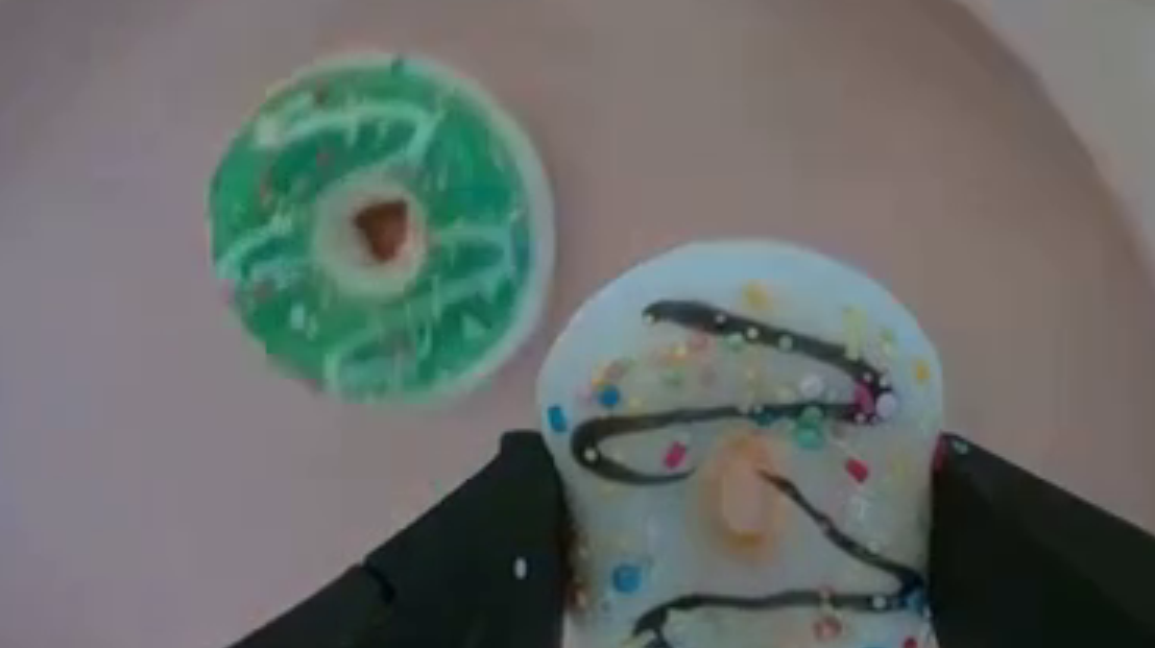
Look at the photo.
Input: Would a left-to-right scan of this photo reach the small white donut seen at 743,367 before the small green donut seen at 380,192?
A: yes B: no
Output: B
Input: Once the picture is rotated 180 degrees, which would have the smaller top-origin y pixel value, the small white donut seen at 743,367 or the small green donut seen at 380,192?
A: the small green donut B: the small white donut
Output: B
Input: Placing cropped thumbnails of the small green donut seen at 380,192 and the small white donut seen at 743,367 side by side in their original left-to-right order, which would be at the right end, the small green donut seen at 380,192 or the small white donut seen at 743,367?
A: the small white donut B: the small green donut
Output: A
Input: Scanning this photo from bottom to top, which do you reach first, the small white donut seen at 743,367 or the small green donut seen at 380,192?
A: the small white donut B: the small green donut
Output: A
